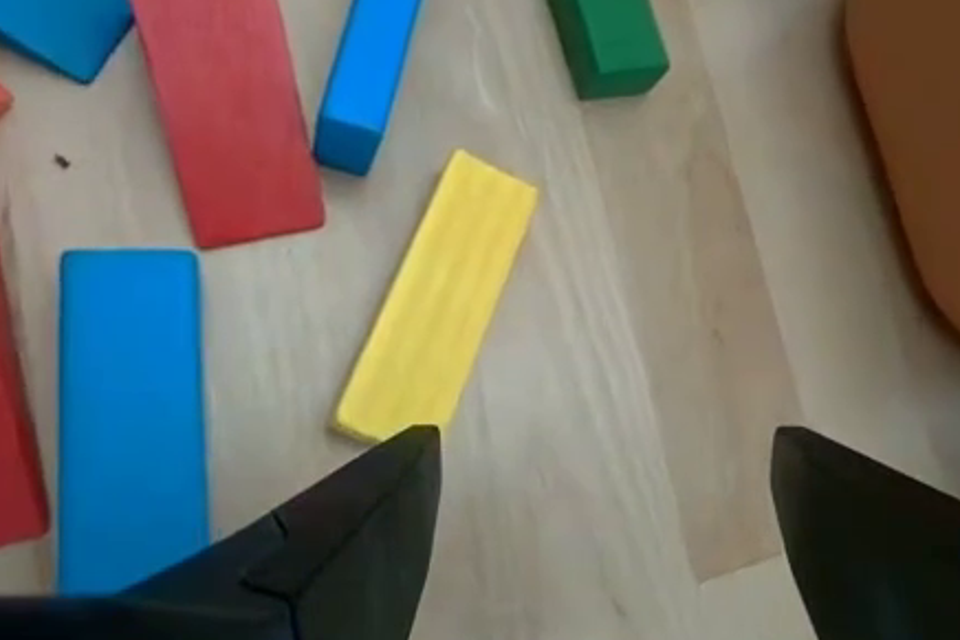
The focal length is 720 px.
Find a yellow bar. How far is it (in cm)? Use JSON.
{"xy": [437, 291], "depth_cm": 16.3}
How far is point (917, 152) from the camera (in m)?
0.21
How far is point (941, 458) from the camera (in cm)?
22.1
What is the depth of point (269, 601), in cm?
5.8
